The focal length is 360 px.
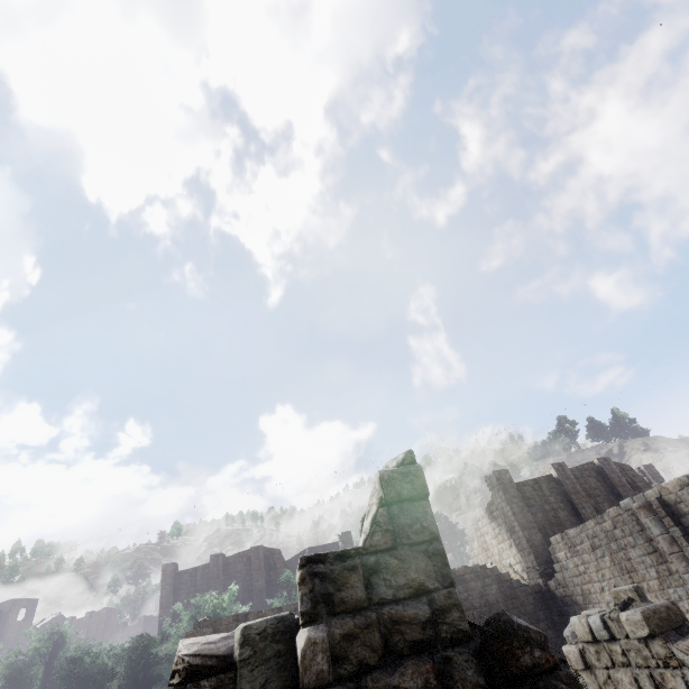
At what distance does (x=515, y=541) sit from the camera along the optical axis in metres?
23.1

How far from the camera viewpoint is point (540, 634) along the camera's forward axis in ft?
10.4

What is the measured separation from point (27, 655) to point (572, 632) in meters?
62.5

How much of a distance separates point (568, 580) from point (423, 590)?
22784mm

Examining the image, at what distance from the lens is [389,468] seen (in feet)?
11.7

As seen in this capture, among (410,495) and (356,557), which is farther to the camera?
(410,495)

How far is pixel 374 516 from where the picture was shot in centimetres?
321

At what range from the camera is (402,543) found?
3086mm

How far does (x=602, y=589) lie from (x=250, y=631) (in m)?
22.0

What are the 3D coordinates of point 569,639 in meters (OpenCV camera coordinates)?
(4.76, 6.31, 7.32)

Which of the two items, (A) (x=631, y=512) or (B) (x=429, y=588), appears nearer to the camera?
(B) (x=429, y=588)

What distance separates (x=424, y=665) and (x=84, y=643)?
67215 mm

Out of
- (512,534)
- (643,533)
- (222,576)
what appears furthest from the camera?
(222,576)

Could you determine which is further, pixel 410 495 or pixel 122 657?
pixel 122 657

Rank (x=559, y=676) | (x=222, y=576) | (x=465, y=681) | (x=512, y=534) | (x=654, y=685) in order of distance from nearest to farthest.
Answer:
(x=465, y=681) → (x=559, y=676) → (x=654, y=685) → (x=512, y=534) → (x=222, y=576)

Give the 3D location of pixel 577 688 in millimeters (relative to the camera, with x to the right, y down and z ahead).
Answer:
(1868, 2787, 2767)

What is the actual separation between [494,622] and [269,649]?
2091 millimetres

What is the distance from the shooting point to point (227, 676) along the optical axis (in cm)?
257

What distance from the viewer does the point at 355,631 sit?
2.62 m

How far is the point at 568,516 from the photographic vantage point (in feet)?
79.0

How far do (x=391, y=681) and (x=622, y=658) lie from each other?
685 centimetres

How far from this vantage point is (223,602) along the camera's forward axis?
29.0 m

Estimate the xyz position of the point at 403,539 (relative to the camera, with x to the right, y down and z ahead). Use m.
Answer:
(0.52, 1.76, 3.11)
